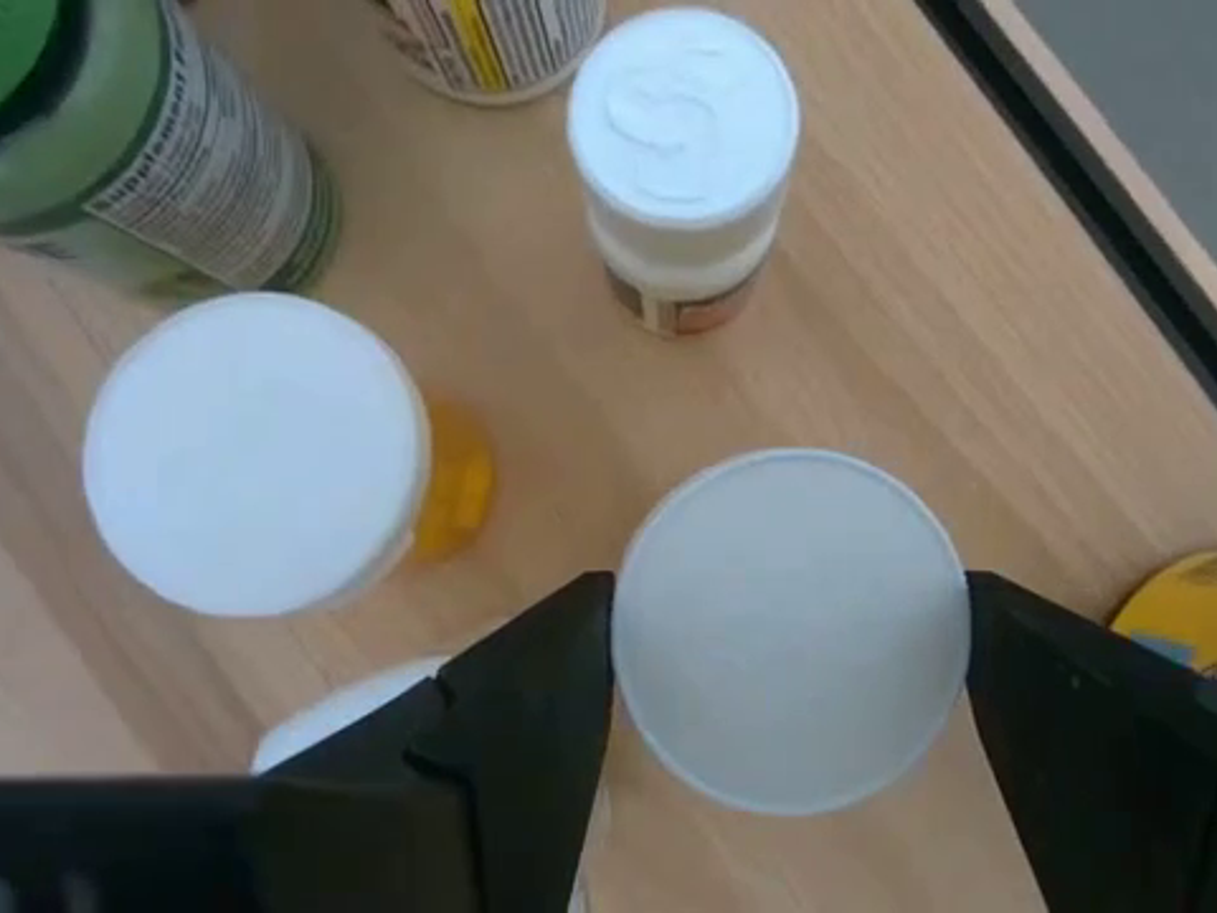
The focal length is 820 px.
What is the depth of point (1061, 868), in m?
0.081
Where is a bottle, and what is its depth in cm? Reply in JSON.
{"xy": [102, 150], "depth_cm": 11.4}
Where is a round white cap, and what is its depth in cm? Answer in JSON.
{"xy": [683, 105], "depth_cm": 11.6}
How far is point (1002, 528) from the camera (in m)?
0.183
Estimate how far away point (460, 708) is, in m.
0.067
